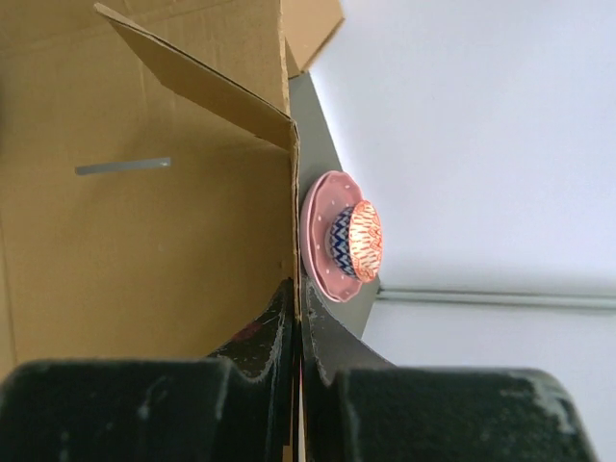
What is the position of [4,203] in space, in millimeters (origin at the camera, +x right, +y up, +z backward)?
(-154, 16, -189)

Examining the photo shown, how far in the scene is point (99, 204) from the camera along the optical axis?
0.179 m

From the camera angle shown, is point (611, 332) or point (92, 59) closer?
point (92, 59)

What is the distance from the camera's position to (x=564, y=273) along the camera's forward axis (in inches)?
26.52

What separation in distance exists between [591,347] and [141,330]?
2.353ft

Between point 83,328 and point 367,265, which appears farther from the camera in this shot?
point 367,265

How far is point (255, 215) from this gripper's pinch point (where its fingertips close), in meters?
0.038

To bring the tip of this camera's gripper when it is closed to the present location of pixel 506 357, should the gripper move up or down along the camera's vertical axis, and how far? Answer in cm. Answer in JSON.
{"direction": "down", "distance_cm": 19.6}

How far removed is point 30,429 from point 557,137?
2.156 feet

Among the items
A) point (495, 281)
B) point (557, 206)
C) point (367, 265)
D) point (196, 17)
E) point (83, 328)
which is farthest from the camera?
point (495, 281)

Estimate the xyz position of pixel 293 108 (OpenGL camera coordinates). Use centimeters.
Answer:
(-2.1, 17.8, -53.3)

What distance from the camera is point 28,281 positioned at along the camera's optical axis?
7.27 inches

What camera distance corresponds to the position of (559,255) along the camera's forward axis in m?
0.656

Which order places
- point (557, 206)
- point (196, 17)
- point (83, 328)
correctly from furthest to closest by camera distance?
1. point (557, 206)
2. point (83, 328)
3. point (196, 17)

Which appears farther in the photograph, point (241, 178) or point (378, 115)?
point (378, 115)

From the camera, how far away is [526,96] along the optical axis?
52.3cm

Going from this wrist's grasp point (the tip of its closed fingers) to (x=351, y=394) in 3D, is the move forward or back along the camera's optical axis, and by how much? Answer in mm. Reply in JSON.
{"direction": "back", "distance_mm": 117}

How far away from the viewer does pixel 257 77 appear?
0.153 meters

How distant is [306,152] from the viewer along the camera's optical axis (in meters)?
0.559

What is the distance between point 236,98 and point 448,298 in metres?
0.734

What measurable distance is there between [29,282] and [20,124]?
8.2cm

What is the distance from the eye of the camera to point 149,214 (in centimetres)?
17.4

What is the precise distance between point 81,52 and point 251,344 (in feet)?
0.584

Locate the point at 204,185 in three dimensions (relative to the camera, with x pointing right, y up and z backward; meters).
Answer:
(-0.046, 0.022, -0.169)

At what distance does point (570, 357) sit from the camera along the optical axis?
61.6 cm

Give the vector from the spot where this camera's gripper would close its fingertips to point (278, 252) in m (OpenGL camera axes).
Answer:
(-0.009, 0.012, -0.014)

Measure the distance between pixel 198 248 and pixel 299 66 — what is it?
0.330 m
